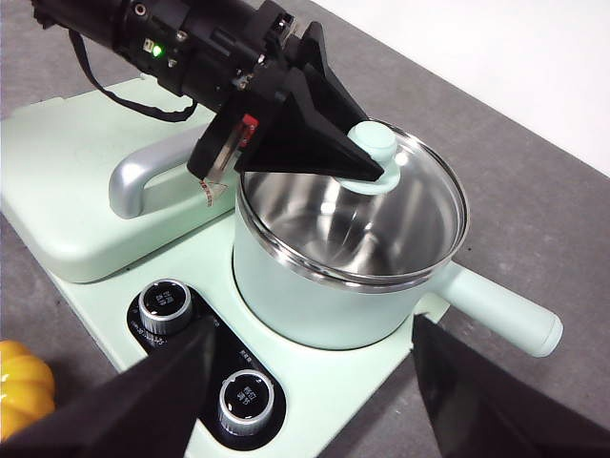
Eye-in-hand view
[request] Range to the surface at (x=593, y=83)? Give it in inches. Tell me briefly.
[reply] The camera is separated from the surface at (x=593, y=83) by 23.1 inches.
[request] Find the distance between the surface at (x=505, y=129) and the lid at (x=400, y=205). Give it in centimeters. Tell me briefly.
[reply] From the surface at (x=505, y=129) to the lid at (x=400, y=205) it is 42.0 centimeters.
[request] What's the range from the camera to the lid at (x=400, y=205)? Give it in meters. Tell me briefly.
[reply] From where the picture was taken, the lid at (x=400, y=205) is about 0.329 meters away.
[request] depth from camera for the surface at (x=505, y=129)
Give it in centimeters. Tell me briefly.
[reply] The range from the camera to the surface at (x=505, y=129) is 65.7 centimeters.
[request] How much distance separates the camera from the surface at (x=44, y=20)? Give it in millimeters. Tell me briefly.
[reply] In this image, the depth of the surface at (x=44, y=20) is roughly 245 millimeters.
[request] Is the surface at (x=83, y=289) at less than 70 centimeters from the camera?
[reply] Yes.
